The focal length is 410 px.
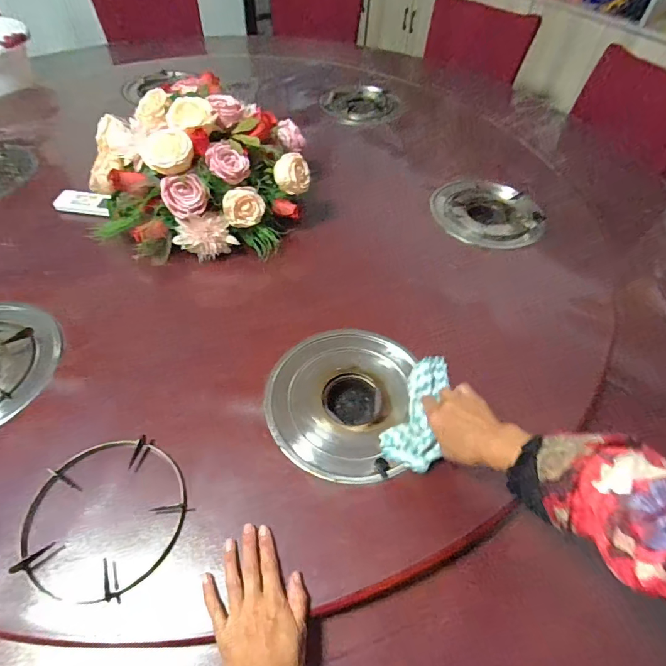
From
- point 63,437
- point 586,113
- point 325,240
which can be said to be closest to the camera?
point 63,437

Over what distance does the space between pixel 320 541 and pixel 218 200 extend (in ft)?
1.951

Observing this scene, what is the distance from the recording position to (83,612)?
1.533 feet

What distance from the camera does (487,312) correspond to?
2.585 feet

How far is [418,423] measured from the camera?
586mm

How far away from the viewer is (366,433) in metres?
0.606

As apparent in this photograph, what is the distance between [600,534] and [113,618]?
50.7 cm

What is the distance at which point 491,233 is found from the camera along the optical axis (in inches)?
35.41

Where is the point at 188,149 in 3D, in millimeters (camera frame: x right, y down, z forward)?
(-244, -311, 700)

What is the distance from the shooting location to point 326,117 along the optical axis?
1.223m

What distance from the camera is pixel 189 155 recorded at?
0.705 metres

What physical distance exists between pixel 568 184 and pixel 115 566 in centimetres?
183.3

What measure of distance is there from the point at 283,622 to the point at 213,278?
62.2 cm

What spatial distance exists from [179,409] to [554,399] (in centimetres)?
62.7

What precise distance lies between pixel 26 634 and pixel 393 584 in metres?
0.420

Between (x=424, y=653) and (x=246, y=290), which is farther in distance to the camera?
(x=246, y=290)

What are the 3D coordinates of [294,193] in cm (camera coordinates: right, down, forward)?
(-7.3, -27.0, 79.9)

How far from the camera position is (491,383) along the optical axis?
78.3 cm

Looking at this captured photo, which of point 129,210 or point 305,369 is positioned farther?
point 129,210

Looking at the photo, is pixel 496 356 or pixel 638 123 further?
pixel 638 123

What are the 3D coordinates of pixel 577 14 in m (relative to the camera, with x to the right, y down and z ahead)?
(0.988, -1.285, 1.671)

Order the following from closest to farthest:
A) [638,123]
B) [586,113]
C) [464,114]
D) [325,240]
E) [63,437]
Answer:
[63,437], [325,240], [638,123], [586,113], [464,114]

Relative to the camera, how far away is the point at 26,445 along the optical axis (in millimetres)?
571
